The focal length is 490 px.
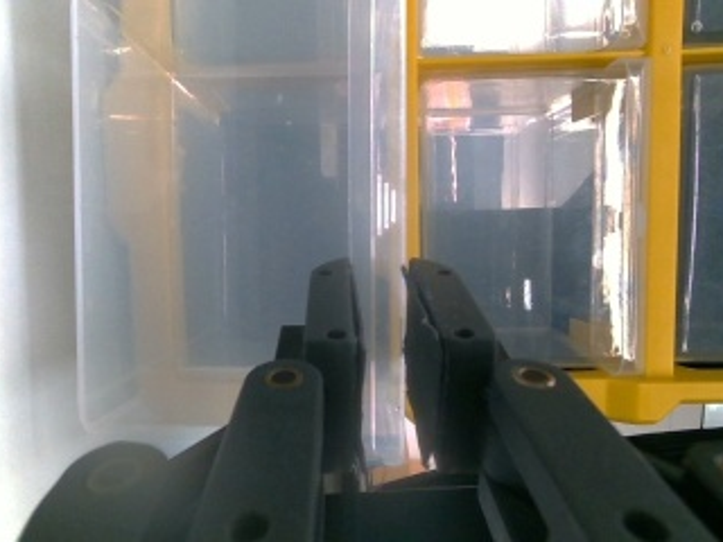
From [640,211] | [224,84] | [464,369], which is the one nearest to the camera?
[464,369]

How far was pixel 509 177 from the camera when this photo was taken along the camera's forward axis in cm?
19.0

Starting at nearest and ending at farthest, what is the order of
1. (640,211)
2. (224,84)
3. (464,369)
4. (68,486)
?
(68,486) < (464,369) < (224,84) < (640,211)

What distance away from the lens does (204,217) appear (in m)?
0.166

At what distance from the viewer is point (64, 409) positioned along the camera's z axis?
0.146m

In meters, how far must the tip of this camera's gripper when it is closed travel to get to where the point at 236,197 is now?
0.077

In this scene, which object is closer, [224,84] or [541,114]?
[224,84]

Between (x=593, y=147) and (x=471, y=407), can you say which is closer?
(x=471, y=407)

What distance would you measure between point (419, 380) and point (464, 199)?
117 millimetres

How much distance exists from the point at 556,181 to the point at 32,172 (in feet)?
0.572

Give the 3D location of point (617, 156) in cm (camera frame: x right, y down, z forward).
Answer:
(9.6, -4.3, 18.8)

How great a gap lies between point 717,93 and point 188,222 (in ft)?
0.663

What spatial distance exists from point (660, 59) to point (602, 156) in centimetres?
3.8

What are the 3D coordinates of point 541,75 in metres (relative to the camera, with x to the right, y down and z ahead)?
(0.067, -0.074, 0.187)

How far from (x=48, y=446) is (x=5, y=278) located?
0.054 metres

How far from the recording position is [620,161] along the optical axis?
18.8cm

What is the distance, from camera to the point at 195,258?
167 millimetres

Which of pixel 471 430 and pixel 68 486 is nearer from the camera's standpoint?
pixel 68 486

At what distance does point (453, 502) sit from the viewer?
0.229 ft

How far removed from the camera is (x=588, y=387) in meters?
0.186

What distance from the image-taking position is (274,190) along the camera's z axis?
6.55 inches

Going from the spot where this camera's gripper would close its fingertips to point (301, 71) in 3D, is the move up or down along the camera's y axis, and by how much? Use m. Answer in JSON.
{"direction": "up", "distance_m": 0.073}

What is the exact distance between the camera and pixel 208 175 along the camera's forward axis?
16.5cm

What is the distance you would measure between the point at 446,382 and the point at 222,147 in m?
0.121

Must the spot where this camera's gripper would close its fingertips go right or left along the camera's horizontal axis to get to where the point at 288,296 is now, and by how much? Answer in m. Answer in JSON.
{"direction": "left", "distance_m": 0.029}

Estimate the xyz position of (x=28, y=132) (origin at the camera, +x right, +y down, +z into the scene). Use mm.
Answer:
(-87, -36, 124)

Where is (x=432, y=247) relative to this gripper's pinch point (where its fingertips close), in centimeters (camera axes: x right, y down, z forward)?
(2.4, -1.6, 8.0)
